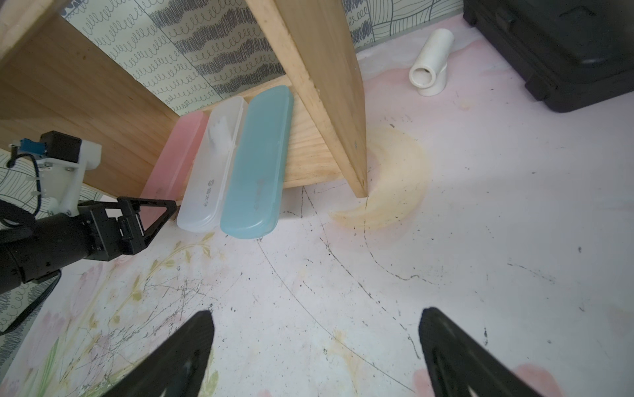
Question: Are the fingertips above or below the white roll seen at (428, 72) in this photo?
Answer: below

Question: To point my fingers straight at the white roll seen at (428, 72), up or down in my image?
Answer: up

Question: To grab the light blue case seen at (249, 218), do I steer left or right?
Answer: left

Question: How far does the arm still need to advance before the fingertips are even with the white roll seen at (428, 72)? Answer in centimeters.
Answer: 25.9 centimetres

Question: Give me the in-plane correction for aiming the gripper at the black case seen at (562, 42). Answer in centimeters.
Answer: 23.0 centimetres right, 11.4 centimetres up

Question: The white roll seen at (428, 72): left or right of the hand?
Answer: right

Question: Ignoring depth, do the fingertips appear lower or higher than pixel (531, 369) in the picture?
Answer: higher

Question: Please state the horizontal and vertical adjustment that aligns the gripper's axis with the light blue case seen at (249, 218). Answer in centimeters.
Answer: 7.4 centimetres left, 4.6 centimetres down

